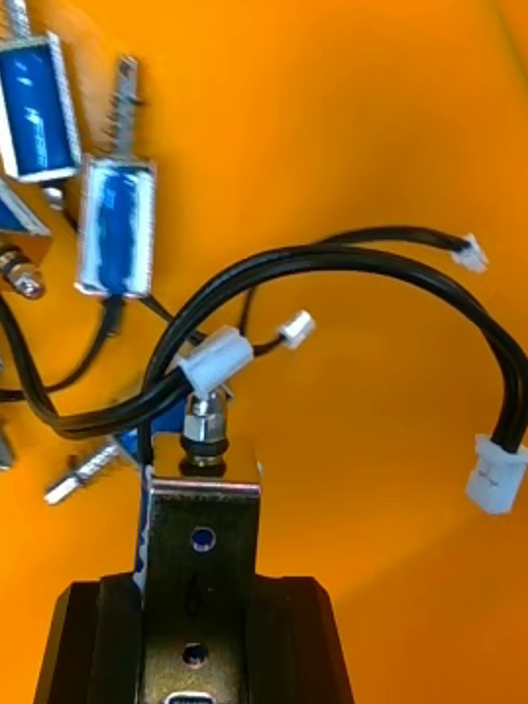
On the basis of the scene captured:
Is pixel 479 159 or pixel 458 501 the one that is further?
pixel 458 501

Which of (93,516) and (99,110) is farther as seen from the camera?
(93,516)

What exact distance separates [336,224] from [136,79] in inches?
2.35

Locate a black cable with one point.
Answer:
[397,267]

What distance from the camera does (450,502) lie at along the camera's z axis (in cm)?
21.8

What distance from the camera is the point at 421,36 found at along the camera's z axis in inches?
7.09

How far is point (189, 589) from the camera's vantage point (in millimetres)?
105

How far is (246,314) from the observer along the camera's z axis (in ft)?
0.626

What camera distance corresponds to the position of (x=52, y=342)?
18.4cm

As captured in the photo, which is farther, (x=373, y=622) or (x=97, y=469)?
(x=373, y=622)

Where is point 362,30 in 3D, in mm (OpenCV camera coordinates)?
(24, -76, 177)

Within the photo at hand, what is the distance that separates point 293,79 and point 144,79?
0.116 feet

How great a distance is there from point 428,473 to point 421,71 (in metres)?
0.104

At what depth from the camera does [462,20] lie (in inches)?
7.13

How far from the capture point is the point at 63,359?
0.186 metres

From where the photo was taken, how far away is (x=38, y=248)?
0.153 meters

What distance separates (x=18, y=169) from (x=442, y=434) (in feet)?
0.418

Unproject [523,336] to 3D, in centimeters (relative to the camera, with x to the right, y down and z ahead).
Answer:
(6.7, -0.5, 20.9)
